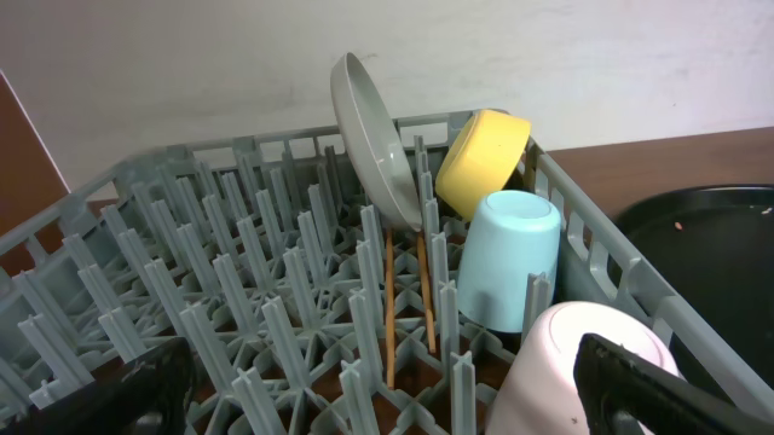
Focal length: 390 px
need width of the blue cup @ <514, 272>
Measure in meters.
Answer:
I'd estimate 0.065 m.
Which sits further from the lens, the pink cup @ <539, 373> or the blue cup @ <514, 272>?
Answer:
That's the blue cup.
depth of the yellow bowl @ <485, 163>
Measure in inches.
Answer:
Maybe 14.0 in.
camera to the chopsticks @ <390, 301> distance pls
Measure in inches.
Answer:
Roughly 12.7 in.
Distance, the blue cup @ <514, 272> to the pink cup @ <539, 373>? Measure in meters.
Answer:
0.104 m or so.
